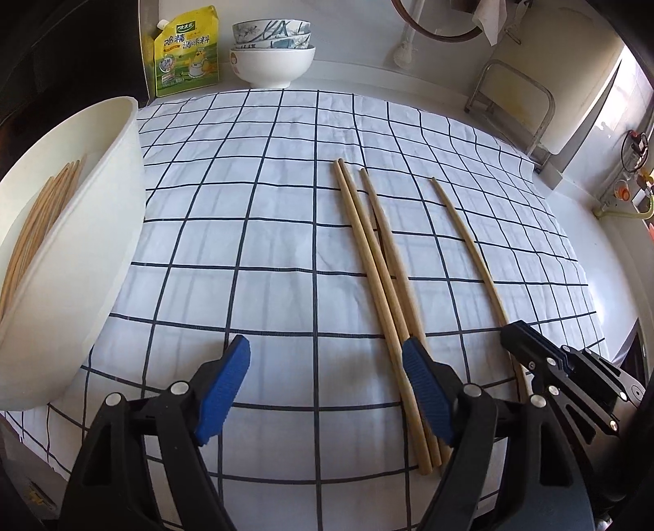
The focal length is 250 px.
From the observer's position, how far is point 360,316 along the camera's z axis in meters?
0.137

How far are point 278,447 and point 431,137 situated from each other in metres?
0.355

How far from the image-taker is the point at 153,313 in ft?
0.390

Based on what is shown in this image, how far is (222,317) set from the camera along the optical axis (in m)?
0.125

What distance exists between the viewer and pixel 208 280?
135 mm

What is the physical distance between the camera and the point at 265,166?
194 millimetres

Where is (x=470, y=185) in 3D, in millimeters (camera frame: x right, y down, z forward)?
(159, -98, 231)

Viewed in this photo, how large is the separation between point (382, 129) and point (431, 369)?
0.901 feet

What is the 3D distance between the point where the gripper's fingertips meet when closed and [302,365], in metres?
0.020

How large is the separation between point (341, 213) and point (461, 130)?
0.875 feet

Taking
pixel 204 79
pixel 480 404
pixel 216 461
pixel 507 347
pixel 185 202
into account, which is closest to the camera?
pixel 480 404

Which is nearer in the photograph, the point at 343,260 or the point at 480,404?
the point at 480,404

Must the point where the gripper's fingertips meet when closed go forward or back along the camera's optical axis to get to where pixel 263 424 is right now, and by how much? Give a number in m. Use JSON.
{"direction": "back", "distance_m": 0.030}

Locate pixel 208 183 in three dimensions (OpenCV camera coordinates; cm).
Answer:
(-9.5, -7.3, 17.7)

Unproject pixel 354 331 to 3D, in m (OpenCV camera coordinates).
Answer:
(0.015, 0.031, 0.132)

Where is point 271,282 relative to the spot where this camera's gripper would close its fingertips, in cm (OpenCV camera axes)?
(-3.1, -3.0, 1.0)

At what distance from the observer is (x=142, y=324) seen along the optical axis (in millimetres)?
114

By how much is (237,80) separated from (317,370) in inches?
18.66

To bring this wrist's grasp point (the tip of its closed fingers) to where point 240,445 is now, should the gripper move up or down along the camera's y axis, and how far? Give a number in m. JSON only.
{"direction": "down", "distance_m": 0.046}

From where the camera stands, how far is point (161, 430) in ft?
0.163

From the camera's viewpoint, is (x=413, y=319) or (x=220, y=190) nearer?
(x=413, y=319)

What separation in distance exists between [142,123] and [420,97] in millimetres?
507

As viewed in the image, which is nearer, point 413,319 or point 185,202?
point 413,319

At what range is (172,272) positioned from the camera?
134 millimetres

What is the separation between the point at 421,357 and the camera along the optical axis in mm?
94

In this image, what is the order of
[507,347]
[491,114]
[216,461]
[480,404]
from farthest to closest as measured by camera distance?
[491,114] > [507,347] > [216,461] > [480,404]

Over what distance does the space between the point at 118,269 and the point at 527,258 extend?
32.8 cm
